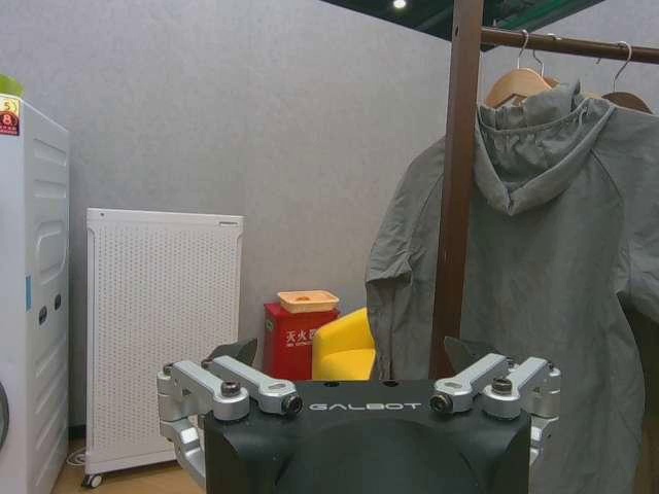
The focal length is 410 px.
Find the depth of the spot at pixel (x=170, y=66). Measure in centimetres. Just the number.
187.4

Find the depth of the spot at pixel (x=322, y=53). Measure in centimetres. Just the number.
218.6

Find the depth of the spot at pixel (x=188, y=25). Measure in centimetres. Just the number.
188.3

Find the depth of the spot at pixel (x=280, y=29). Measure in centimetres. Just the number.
207.2

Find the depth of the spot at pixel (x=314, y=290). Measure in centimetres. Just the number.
232.4

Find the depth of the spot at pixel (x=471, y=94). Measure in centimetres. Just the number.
65.6

